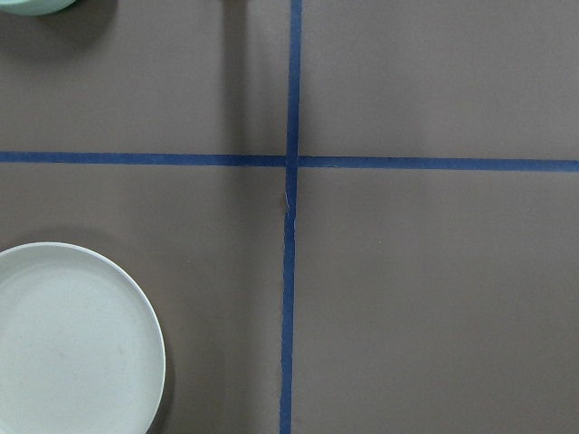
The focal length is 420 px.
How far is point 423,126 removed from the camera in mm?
370

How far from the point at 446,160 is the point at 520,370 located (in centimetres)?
19.3

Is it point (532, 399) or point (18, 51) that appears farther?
point (18, 51)

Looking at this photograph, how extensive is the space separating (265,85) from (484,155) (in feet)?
0.67

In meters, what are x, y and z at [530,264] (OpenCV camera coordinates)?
(0.209, 0.043, 0.364)

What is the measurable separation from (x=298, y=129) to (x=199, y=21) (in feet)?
0.44

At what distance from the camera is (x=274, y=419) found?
36.7cm

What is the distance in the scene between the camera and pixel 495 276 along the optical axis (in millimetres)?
365

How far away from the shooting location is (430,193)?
368 mm

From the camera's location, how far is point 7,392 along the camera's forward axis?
376 millimetres

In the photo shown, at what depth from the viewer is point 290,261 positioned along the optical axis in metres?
0.37

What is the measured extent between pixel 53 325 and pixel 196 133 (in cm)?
21.7

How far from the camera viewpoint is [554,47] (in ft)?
1.21

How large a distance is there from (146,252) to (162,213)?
1.50 inches

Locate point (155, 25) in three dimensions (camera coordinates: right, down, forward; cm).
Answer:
(-12.4, -17.4, 38.2)

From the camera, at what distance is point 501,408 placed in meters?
0.36

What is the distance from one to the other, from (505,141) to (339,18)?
0.601 feet

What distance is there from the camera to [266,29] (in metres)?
0.38

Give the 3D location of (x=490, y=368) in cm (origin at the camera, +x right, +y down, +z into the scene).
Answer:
(17.4, 13.3, 36.3)
